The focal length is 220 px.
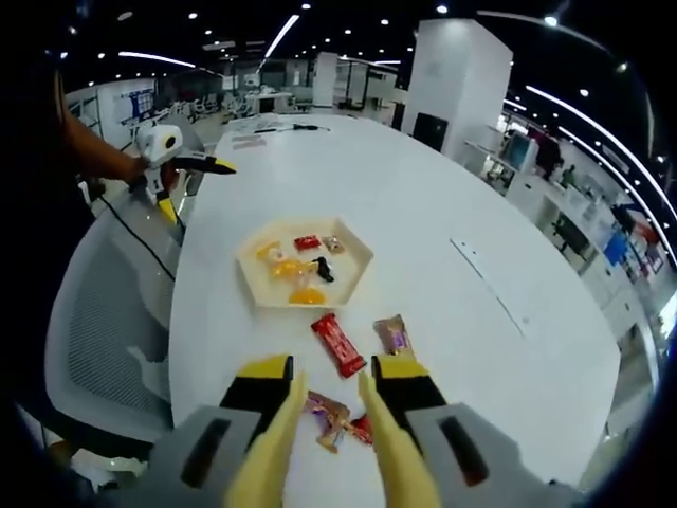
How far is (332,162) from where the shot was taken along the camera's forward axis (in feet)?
2.363

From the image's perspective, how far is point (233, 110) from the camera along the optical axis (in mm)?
4618

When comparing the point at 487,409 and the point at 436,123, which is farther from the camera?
the point at 436,123

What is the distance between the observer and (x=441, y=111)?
2171mm

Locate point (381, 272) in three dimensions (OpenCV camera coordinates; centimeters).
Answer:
(8.1, 2.3, 37.6)

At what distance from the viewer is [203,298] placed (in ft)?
0.980

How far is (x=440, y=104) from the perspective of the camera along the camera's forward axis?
213.3 centimetres

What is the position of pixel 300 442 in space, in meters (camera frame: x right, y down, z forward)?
(-0.037, 0.202, 0.181)

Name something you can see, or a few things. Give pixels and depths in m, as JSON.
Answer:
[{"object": "white table", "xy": [423, 212], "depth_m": 0.545}, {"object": "beige hexagonal tray", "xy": [354, 265], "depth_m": 0.372}]

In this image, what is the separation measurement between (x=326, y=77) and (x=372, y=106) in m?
1.586

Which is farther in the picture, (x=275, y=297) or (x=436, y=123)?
(x=436, y=123)

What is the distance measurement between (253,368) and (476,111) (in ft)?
10.970

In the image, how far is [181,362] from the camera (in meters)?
0.222

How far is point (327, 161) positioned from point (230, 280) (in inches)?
22.08

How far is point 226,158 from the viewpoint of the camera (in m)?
0.706

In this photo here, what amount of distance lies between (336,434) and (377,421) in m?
0.166

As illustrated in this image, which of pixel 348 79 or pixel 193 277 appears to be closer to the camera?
pixel 193 277

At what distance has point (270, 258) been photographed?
0.335 meters
